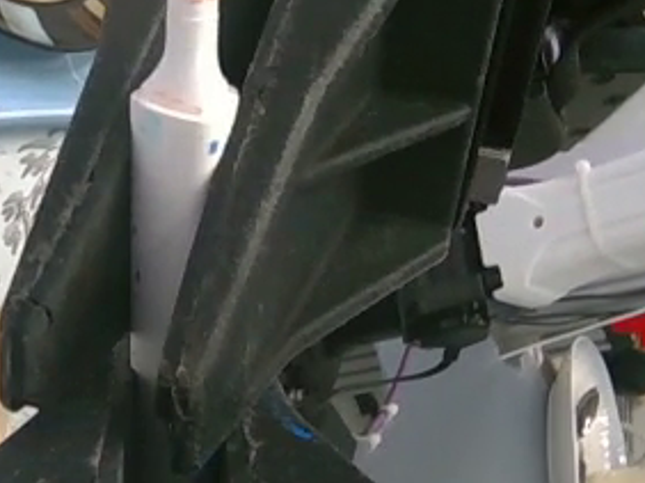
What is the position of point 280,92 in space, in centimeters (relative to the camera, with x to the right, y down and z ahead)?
(-0.5, -1.7, 10.2)

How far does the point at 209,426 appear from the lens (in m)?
0.095

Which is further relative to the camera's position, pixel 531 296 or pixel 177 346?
pixel 531 296

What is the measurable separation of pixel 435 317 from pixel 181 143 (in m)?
0.478

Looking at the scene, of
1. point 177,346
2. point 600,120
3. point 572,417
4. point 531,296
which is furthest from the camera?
point 572,417

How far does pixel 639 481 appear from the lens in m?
0.957

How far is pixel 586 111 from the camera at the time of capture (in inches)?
11.20

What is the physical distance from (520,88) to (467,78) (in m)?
0.026

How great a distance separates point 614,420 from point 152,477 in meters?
1.060

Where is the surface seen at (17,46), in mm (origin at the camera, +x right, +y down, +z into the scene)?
(-157, -100, 443)

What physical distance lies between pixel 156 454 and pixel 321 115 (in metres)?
0.048

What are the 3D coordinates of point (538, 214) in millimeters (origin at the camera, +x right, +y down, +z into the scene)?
(125, -16, 552)

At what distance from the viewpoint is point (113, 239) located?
0.336ft

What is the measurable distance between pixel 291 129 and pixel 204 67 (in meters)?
0.012

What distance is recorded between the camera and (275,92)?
102 mm

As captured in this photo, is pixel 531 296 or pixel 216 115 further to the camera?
pixel 531 296

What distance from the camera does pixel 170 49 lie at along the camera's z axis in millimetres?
97

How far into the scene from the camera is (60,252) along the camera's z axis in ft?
0.315

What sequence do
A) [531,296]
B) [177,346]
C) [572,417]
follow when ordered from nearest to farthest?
[177,346], [531,296], [572,417]

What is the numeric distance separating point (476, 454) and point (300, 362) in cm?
29.4

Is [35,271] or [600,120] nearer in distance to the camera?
[35,271]

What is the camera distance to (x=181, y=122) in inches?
3.79

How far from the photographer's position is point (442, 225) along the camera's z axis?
15.0 cm
